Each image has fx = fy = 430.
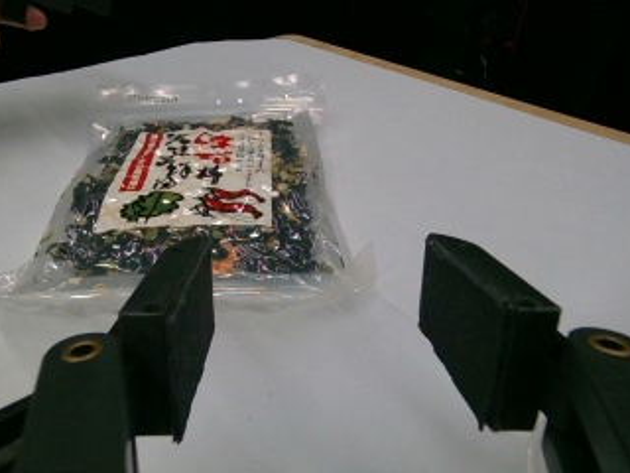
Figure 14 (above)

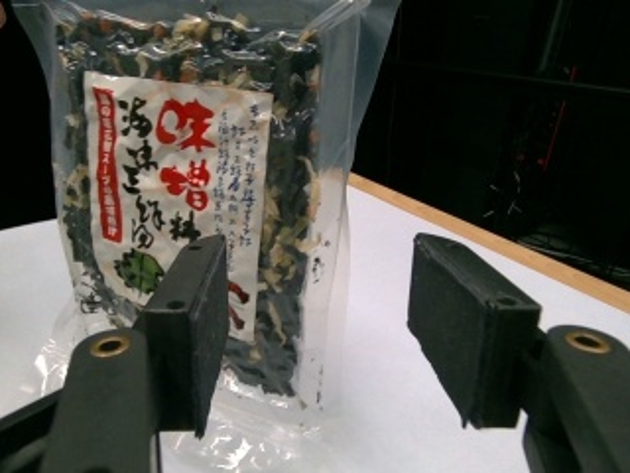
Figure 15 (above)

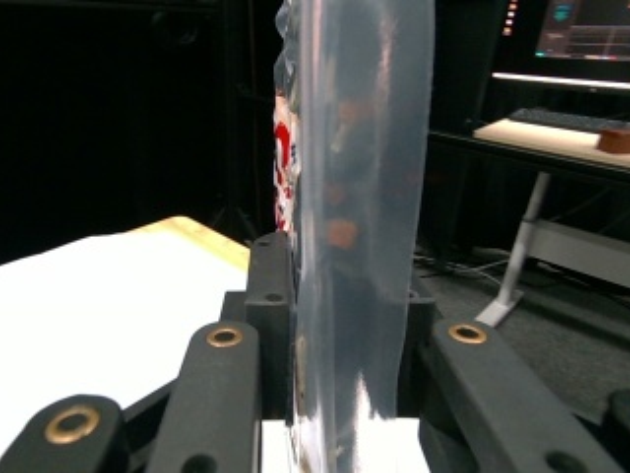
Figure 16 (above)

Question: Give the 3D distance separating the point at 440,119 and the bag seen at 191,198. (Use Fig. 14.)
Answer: That's roughly 24.6 centimetres.

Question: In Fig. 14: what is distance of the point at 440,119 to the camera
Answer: Approximately 39.0 centimetres.

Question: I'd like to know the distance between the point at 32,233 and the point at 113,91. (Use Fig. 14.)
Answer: The distance is about 22.8 centimetres.

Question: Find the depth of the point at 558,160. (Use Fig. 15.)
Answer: I'd say 186.4 centimetres.

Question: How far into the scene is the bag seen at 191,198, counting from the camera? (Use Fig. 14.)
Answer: 24.8 centimetres from the camera.

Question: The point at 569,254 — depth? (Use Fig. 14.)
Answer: Close to 25.1 centimetres.

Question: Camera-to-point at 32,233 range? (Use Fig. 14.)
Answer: It's 24.4 centimetres away.

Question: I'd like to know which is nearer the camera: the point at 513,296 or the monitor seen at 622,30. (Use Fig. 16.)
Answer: The monitor seen at 622,30 is closest.

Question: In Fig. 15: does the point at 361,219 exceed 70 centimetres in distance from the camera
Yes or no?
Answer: no

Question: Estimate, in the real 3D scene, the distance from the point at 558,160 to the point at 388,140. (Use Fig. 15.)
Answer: Somewhere around 81.5 centimetres.

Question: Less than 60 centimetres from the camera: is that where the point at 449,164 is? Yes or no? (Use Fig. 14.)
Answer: yes

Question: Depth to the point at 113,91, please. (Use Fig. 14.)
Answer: About 41.7 centimetres from the camera.

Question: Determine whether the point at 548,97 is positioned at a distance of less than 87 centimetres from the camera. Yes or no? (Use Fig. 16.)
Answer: no

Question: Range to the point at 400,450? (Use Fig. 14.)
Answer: Depth: 15.8 centimetres.

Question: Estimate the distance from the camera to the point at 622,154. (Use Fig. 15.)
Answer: Estimated at 151.8 centimetres.

